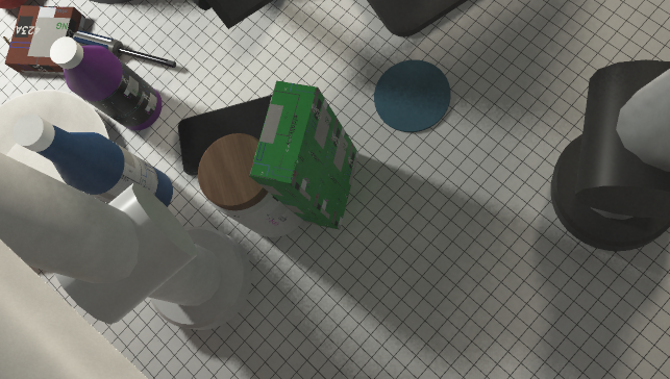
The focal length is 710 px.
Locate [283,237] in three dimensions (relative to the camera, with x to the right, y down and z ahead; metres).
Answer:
(-0.057, 0.054, 0.796)

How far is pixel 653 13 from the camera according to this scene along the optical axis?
76.8cm

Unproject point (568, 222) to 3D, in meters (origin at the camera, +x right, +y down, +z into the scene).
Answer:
(0.232, 0.033, 0.702)

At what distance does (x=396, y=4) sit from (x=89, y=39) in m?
0.388

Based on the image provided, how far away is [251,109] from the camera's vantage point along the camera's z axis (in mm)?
836

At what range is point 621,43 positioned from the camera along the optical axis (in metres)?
0.767

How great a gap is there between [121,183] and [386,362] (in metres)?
0.330

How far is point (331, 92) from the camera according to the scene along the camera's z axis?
828mm

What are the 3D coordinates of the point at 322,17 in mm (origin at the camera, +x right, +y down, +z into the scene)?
(-15, -209, 856)

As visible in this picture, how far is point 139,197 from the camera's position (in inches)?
23.94

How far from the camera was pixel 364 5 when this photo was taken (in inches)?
33.37

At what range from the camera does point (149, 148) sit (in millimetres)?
862

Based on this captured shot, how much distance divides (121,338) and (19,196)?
15.63 inches

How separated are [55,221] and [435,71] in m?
0.465

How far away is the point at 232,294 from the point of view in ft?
2.479

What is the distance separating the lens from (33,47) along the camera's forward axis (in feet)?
2.960
